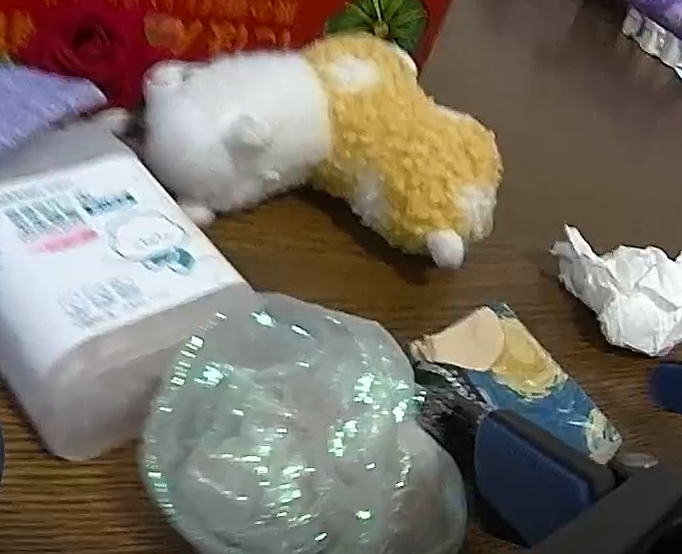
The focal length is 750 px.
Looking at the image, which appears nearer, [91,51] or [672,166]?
[91,51]

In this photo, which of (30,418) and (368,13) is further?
(368,13)

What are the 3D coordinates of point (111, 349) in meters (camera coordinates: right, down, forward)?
(-0.052, 0.017, 0.163)

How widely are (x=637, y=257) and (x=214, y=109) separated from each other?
181 millimetres

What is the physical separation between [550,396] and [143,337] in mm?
124

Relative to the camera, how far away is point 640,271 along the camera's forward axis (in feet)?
0.939

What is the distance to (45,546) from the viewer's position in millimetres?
157

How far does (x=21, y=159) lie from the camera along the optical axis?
0.637 ft

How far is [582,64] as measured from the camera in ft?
1.936

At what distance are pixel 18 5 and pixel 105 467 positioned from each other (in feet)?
0.679

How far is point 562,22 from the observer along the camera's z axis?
68.8cm

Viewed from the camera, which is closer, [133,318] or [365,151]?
[133,318]

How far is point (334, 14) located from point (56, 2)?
13.4cm

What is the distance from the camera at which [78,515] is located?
0.167 meters

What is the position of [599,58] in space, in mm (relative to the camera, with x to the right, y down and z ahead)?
(238, -192, 627)

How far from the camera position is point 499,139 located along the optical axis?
411 millimetres

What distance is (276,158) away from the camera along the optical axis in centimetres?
25.8
